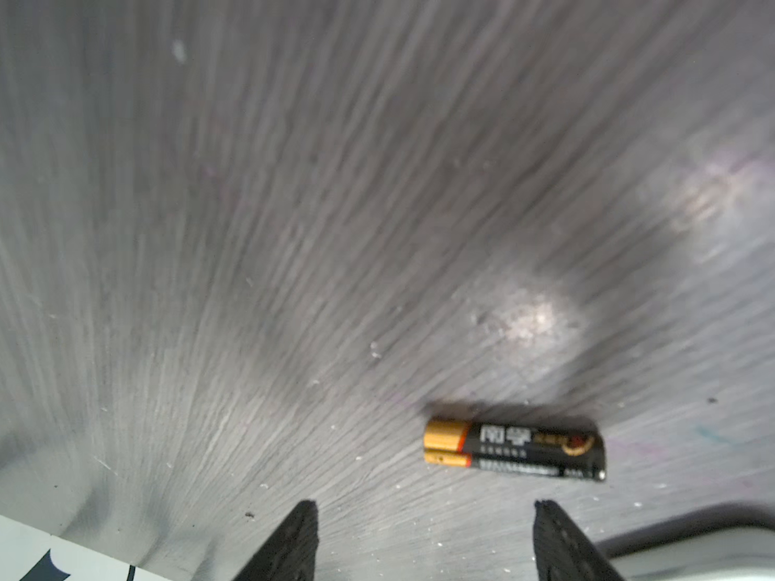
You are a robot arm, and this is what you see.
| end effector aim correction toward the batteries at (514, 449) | right: 2.3 cm; up: 2.1 cm |
